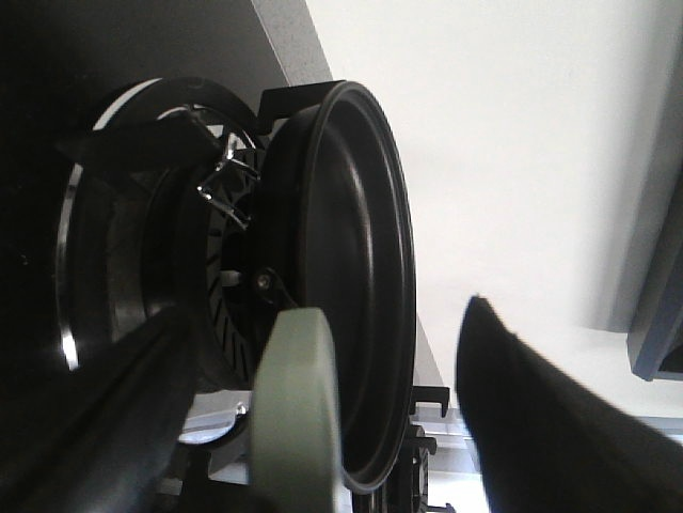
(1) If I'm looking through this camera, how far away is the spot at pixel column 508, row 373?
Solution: 9.4 centimeters
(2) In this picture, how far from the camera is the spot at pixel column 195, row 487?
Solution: 23.0 centimeters
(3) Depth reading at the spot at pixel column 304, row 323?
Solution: 10.6 centimeters
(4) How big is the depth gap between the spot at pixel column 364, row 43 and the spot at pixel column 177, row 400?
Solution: 34.3 centimeters
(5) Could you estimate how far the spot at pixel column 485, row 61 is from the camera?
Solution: 44.2 centimeters
